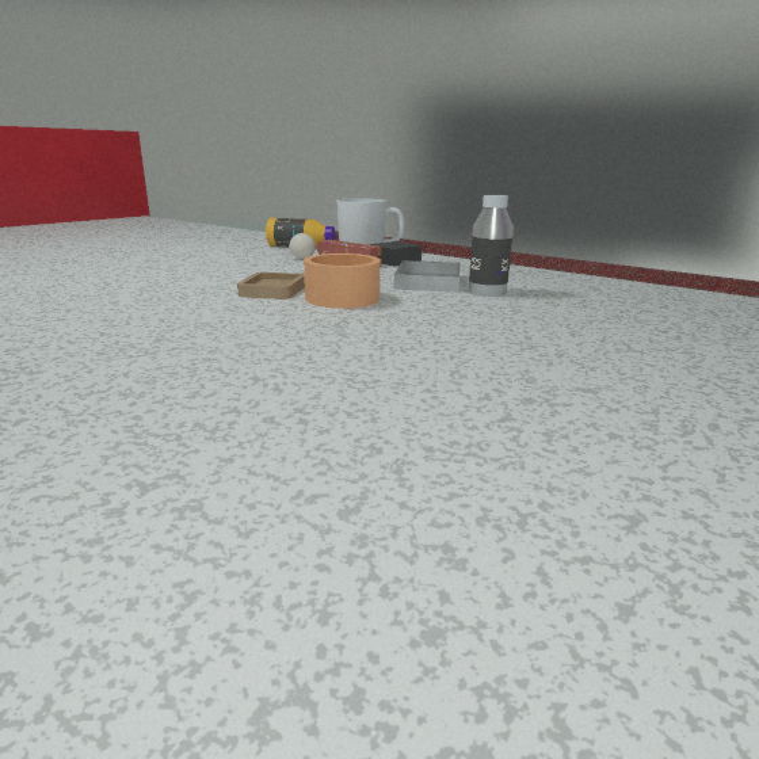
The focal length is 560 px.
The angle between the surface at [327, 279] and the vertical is 0 deg.
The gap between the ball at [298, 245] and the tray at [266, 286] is 17 centimetres.
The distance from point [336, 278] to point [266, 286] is 10 centimetres.
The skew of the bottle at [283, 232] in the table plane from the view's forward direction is 79 deg.
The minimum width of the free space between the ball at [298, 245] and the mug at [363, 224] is 5 centimetres.
